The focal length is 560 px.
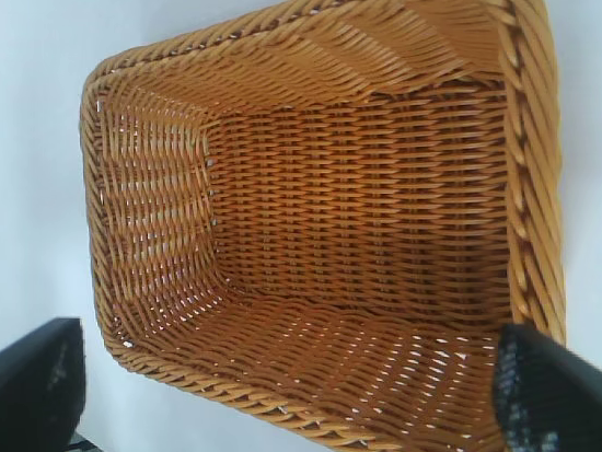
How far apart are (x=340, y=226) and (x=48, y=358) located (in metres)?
0.231

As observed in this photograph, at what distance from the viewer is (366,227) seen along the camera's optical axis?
0.308m

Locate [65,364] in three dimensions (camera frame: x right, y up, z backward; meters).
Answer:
(-0.046, -0.027, -0.108)

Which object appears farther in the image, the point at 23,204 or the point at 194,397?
the point at 23,204

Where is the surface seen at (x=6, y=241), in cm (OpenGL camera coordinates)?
(-34.9, -1.8, -65.4)

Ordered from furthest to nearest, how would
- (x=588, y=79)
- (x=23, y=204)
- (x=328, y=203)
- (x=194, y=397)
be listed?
(x=23, y=204), (x=194, y=397), (x=328, y=203), (x=588, y=79)

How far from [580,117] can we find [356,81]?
4.05 inches

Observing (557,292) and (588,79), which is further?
(588,79)

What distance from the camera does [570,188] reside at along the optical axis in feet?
0.789

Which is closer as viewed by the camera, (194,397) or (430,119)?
(430,119)

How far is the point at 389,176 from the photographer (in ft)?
0.969

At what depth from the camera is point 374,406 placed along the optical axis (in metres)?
0.247

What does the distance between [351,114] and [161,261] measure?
16.6 cm

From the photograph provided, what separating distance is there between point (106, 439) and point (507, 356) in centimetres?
52.6

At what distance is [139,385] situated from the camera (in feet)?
1.633

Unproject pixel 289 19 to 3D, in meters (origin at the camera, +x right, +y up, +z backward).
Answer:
(-0.005, 0.086, -0.229)

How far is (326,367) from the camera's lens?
0.282m

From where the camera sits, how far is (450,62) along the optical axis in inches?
9.88

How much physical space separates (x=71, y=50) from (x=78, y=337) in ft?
1.510

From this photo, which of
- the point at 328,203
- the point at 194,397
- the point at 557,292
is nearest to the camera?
the point at 557,292

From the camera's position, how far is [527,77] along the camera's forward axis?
0.551 feet

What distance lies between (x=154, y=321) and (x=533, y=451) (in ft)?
0.967

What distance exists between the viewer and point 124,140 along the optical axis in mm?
354
